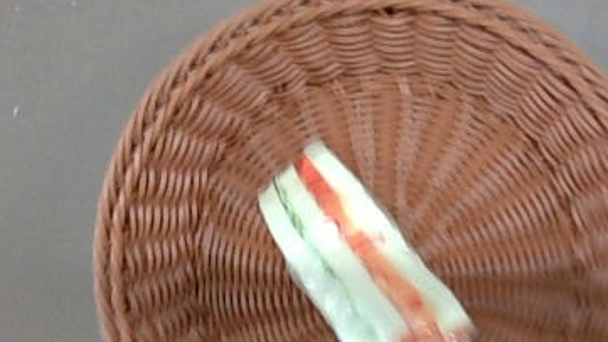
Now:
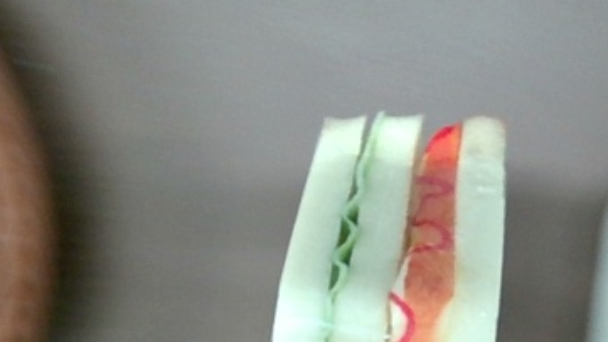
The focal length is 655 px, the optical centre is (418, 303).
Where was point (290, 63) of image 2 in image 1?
out of view
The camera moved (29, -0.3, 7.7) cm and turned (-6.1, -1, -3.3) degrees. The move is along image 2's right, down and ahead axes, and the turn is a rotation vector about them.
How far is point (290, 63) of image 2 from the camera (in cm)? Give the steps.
Same point in image 1: out of view, so can't triangulate
Estimated depth ≈ 28.1 cm
